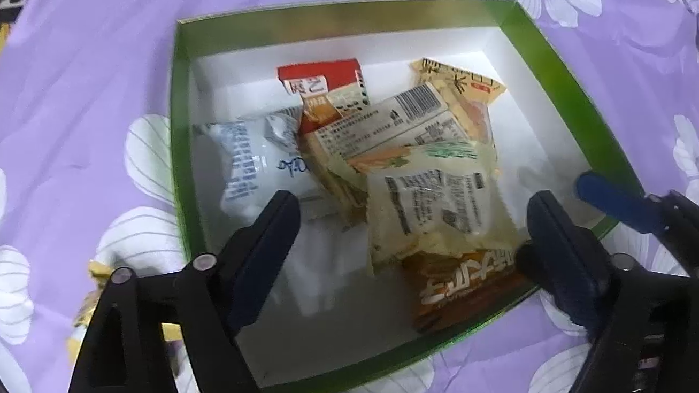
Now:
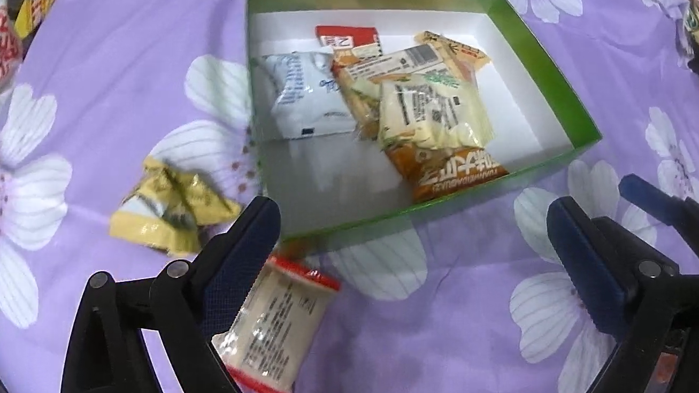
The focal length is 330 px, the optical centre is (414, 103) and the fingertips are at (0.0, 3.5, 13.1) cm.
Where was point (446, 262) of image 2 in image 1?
[455, 361]
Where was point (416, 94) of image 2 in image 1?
[418, 192]
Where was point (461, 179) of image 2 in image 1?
[475, 287]
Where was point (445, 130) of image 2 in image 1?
[461, 236]
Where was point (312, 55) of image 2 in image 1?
[267, 121]
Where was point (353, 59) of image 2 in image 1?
[328, 109]
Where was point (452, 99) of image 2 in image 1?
[471, 178]
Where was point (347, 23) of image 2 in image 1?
[320, 58]
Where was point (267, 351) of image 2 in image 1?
out of view
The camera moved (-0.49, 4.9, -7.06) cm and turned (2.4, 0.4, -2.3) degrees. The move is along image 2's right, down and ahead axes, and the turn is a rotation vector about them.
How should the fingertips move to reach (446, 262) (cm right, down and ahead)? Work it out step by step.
Same point in image 1: (455, 361)
Lens distortion: too large to triangulate
Depth ≈ 22.1 cm
Right of the camera ≈ 2.3 cm
Down from the camera ≈ 11.6 cm
Offset = (right, down, depth) − fingertips = (2.3, 11.6, 22.1) − (0.0, 3.5, 13.1) = (2.3, 8.1, 9.0) cm
Would closing now pinch that exact spot? no
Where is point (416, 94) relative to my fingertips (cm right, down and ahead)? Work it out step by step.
Same point in image 1: (418, 192)
Lens distortion: small
Without the rotation = (418, 192) rotated by (-2.4, -0.4, 2.3) degrees = (412, 207)
Parallax in y = 207 − 94 = 113 px
Pixels from centre = 207 − 103 = 104 px
Depth = (focal length × move down − pixels from centre × move ahead) ÷ parallax = (330 × 4.9 − 104 × (-7.06)) ÷ 113 = (1617 − (-734.24)) ÷ 113 = 2351.24 ÷ 113 = 20.8 cm
Right of the camera = (x − centre x) × depth ÷ focal length = (416 − 414) × 20.8 ÷ 330 = 0.1 cm
Down from the camera = (y − centre y) × depth ÷ focal length = (94 − 103) × 20.8 ÷ 330 = -0.6 cm
Offset = (right, down, depth) − fingertips = (0.1, -0.6, 20.8) − (0.0, 3.5, 13.1) = (0.1, -4.1, 7.7) cm
Would closing now pinch that exact spot? no
